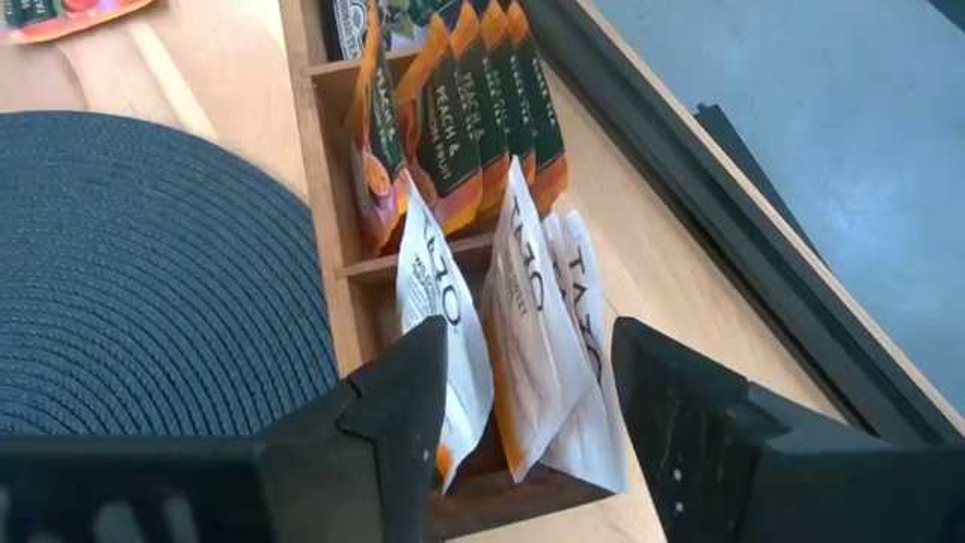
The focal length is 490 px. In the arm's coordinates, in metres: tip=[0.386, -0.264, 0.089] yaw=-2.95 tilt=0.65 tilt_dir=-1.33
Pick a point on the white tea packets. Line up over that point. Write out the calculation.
White tea packets: pixel (519, 308)
Where the gripper would land: (525, 361)
Gap right in the picture ≈ 0.000 m
Gap up in the picture ≈ 0.013 m
Picture right, in the arm's axes = (cos(yaw), sin(yaw)) = (cos(-2.95), sin(-2.95)) = (-0.982, -0.190)
Picture up, in the arm's axes = (-sin(yaw), cos(yaw)) = (0.190, -0.982)
Move = gap right × picture right + gap up × picture up = 0.000 × (-0.982, -0.190) + 0.013 × (0.190, -0.982) = (0.002, -0.013) m
Goal = tip + move = (0.386, -0.264) + (0.002, -0.013) = (0.388, -0.277) m
Distance to move = √(0.002² + (-0.013)²) = 0.013 m
Lined up before the move (within 0.02 m)? 0.013 < 0.02, so yes
